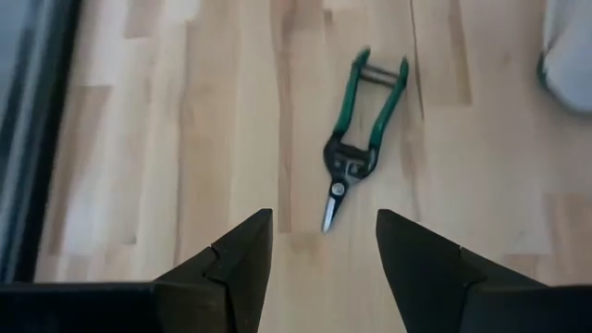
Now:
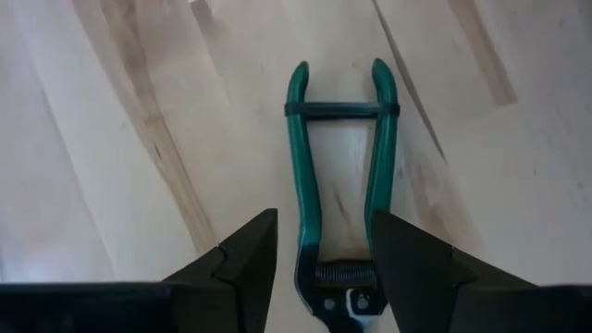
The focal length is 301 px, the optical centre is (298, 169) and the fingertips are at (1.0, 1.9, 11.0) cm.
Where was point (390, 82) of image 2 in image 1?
[406, 69]
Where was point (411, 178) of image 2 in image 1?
[402, 125]
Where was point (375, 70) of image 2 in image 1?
[402, 61]
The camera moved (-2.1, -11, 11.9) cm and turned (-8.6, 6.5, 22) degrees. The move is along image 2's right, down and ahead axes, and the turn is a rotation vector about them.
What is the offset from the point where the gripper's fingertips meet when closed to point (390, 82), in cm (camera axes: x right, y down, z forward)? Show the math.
Match in image 1: (406, 69)
Lens distortion: small
Without the rotation = (406, 69) rotated by (8.6, -6.5, -22) degrees = (320, -9)
Shift in y = -9 - 82 = -91 px
Pixels from centre = -9 - 169 = -178 px
Depth = (focal length × move down - pixels from centre × move ahead) / shift = (301 × (-11) - (-178) × 11.9) / (-91) = (-3311 - (-2118.2)) / (-91) = -1192.8 / (-91) = 13.1 cm
Right of the camera = (x - centre x) × depth / focal length = (390 - 298) × 13.1 / 301 = 4.0 cm
Down from the camera = (y - centre y) × depth / focal length = (82 - 169) × 13.1 / 301 = -3.8 cm
From the fingertips = (right, down, depth) - fingertips = (4.0, -3.8, 13.1) - (1.0, 1.9, 11.0) = (3.0, -5.7, 2.1) cm
Would the fingertips close on that exact spot? no
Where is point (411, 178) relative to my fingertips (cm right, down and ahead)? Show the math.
Match in image 1: (402, 125)
Lens distortion: small
Without the rotation = (402, 125) rotated by (8.6, -6.5, -22) degrees = (337, 50)
Shift in y = 50 - 178 = -128 px
Pixels from centre = 50 - 169 = -119 px
Depth = (focal length × move down - pixels from centre × move ahead) / shift = (301 × (-11) - (-119) × 11.9) / (-128) = (-3311 - (-1416.1)) / (-128) = -1894.9 / (-128) = 14.8 cm
Right of the camera = (x - centre x) × depth / focal length = (411 - 298) × 14.8 / 301 = 5.6 cm
Down from the camera = (y - centre y) × depth / focal length = (178 - 169) × 14.8 / 301 = 0.4 cm
From the fingertips = (right, down, depth) - fingertips = (5.6, 0.4, 14.8) - (1.0, 1.9, 11.0) = (4.6, -1.5, 3.8) cm
Would the fingertips close on that exact spot? no
